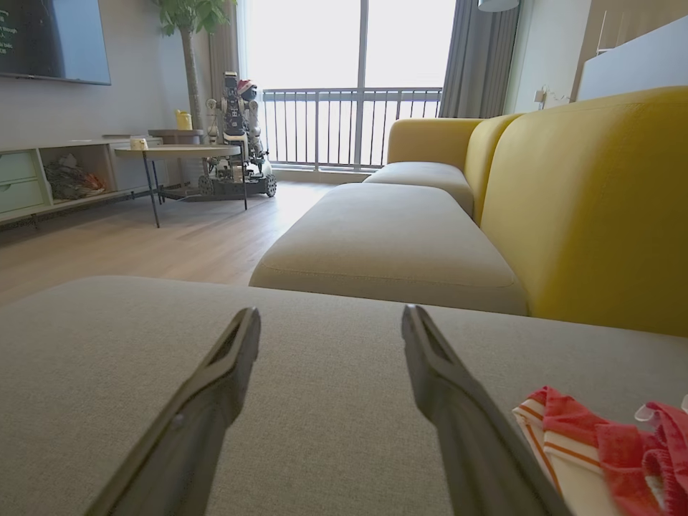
The image puts the side table located at 181,153 at a depth of 215 centimetres.
From the viewpoint of this photo, the garment located at 647,448 is 22 centimetres away.
Comparing the point at 378,127 with the point at 459,40, the object at greater depth is the point at 378,127.
